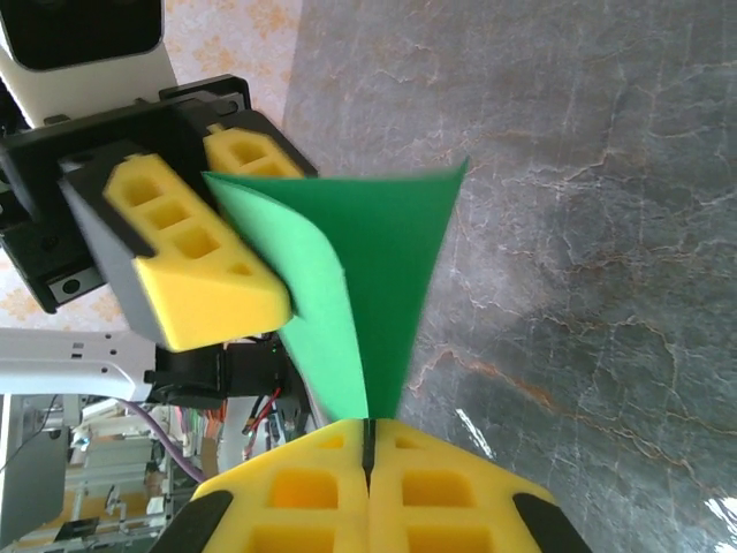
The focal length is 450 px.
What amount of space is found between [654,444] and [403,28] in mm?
290

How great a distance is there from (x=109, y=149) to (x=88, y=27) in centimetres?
3.4

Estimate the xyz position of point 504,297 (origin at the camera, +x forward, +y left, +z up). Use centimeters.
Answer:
(20.3, -5.9, -1.1)

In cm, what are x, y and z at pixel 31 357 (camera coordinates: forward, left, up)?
(39.4, 30.2, -7.5)

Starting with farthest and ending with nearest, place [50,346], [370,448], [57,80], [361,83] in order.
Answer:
[50,346], [361,83], [57,80], [370,448]

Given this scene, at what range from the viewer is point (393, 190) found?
10.4 cm

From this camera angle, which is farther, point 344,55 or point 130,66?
point 344,55

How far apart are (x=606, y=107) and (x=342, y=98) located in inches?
11.58

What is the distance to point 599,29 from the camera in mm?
166

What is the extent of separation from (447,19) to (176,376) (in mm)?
394

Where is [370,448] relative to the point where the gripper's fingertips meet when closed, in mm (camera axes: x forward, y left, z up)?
(-17, 1, 5)

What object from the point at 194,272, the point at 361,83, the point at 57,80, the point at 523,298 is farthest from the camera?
the point at 361,83

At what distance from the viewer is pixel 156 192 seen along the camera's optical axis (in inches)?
5.16

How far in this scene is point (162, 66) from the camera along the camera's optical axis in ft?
0.52

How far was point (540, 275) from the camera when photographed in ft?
0.61

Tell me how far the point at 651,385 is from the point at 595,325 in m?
0.03

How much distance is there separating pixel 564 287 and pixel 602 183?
41 mm

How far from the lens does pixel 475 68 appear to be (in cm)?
23.3

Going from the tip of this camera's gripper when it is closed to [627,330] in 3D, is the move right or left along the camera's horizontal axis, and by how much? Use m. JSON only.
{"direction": "right", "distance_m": 0.084}

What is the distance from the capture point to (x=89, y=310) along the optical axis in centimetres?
75.0

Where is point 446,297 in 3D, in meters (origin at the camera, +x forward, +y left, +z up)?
(0.245, -0.040, -0.014)

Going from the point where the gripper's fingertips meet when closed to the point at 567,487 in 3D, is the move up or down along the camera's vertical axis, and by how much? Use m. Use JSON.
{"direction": "down", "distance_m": 0.045}

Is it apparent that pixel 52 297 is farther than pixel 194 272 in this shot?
Yes

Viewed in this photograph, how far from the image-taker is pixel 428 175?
26.8 cm

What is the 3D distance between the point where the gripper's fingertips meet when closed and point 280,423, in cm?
45.9

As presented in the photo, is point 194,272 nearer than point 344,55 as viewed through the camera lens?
Yes

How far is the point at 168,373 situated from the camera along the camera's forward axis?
0.45m
